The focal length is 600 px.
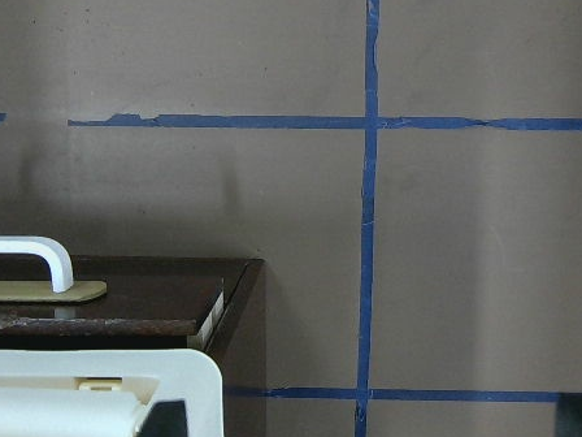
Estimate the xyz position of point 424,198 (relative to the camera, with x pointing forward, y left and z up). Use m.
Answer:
(0.501, -0.111, 0.017)

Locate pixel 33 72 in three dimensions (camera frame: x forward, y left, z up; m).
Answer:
(0.503, 0.211, 0.120)

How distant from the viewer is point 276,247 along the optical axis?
1.702ft

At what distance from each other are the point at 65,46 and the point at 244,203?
0.635 ft

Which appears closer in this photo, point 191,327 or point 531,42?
point 191,327

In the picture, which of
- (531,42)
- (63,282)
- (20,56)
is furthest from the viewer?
(20,56)

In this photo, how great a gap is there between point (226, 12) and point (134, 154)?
0.140 metres

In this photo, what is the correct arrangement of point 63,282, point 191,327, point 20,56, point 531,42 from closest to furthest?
point 191,327
point 63,282
point 531,42
point 20,56

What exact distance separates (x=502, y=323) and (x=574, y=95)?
0.657 ft

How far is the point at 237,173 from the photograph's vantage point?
50.8cm

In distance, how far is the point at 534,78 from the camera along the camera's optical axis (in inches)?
18.66

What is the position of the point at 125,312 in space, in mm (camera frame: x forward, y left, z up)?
(346, 92, -52)

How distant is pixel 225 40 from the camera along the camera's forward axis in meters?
0.486

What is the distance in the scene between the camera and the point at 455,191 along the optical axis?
49.8 cm

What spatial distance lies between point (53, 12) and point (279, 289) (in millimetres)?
293

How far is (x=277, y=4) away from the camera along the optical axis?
0.477m

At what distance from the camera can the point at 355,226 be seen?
1.673 ft

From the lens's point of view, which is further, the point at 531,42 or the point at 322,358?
the point at 322,358

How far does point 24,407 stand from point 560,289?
0.421 m

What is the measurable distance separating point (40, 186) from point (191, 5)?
7.82 inches

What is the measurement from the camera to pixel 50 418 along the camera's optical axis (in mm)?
262

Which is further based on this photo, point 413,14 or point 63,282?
point 413,14

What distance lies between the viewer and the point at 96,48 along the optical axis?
1.624 feet
